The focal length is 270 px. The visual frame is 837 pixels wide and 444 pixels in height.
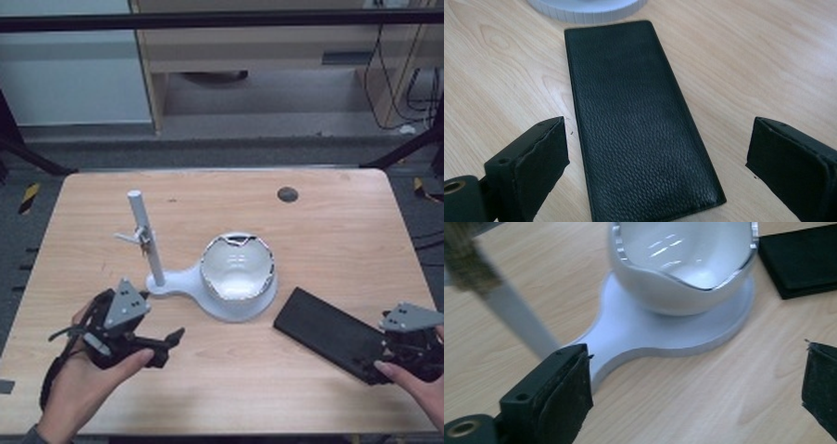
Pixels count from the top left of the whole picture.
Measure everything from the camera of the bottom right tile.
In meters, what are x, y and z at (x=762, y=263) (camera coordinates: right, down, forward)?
(0.147, -0.083, 0.317)

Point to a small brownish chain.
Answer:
(460,251)

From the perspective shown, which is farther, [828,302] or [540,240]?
[540,240]

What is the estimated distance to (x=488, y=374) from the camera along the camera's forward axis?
29.0 cm

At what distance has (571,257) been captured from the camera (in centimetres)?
38.4

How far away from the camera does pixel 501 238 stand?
44.0cm

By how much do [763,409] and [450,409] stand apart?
28.8 cm

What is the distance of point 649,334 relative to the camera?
0.267 meters

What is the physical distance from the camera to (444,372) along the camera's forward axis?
30.1 centimetres

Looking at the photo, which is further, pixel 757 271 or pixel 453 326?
pixel 453 326

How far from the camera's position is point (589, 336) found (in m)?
0.279

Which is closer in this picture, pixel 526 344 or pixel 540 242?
pixel 526 344

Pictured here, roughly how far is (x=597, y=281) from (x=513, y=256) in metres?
0.146

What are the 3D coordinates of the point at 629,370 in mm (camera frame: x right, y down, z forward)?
(-10, 36, 263)

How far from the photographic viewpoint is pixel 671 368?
257mm

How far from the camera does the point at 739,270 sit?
21.5cm

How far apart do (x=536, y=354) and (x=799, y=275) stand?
267 millimetres

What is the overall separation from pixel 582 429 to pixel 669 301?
13.2 centimetres
